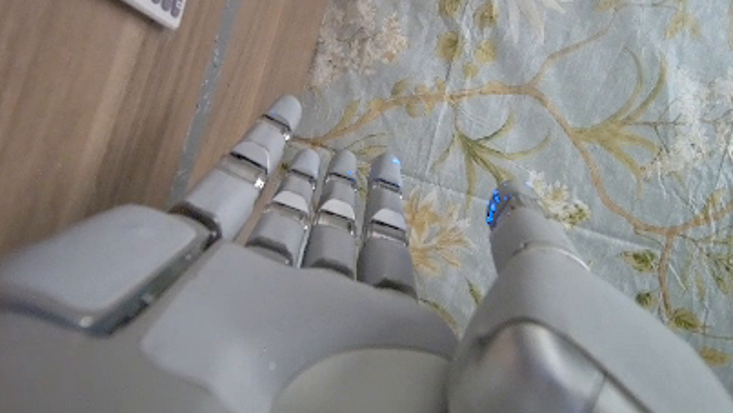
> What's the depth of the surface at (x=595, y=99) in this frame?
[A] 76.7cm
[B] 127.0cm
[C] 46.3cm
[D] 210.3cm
C
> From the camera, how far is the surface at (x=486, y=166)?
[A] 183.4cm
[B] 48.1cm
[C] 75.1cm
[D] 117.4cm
B
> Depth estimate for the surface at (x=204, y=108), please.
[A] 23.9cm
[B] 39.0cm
A
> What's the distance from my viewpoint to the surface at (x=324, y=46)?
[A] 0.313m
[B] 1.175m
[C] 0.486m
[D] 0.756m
C
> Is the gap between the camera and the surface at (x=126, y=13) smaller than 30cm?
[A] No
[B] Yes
B
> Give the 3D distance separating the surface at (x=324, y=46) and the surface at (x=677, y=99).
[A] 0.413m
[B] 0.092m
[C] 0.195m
A
